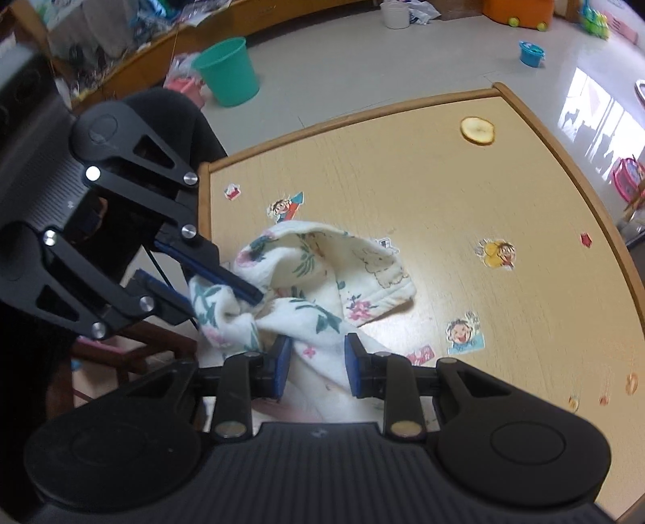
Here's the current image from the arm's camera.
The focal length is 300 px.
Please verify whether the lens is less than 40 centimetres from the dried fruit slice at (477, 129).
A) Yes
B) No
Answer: A
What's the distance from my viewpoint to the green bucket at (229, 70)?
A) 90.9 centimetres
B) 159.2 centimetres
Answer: A
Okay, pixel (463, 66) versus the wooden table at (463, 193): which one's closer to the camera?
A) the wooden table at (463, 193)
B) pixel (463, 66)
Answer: A
